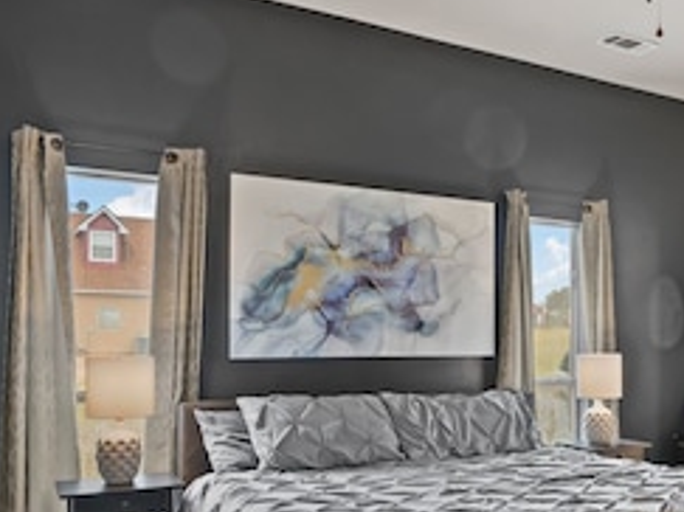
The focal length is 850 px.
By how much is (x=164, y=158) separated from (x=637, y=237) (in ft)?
10.8

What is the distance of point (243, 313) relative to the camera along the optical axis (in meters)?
4.70

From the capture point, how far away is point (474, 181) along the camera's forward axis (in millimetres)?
5407

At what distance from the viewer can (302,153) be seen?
4971mm

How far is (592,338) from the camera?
5.56m

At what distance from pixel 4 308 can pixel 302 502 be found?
6.14 feet

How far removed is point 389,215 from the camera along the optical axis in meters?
5.05

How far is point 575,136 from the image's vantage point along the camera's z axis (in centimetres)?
577

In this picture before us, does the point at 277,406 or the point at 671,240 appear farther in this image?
the point at 671,240

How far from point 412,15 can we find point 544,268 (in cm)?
188

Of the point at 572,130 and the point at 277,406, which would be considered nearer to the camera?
the point at 277,406

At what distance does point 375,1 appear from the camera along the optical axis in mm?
4820

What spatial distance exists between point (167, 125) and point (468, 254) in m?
1.83

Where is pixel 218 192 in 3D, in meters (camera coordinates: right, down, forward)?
(-0.60, -0.31, 4.77)

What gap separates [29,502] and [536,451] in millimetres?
2446

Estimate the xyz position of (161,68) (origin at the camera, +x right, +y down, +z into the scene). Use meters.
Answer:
(-0.84, -0.92, 4.72)

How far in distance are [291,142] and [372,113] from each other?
0.54m

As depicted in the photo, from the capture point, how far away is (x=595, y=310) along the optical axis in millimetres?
5612

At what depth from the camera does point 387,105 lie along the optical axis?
17.0 feet

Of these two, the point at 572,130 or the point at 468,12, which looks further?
the point at 572,130

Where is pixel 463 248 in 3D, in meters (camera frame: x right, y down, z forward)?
(0.77, -0.04, 5.23)
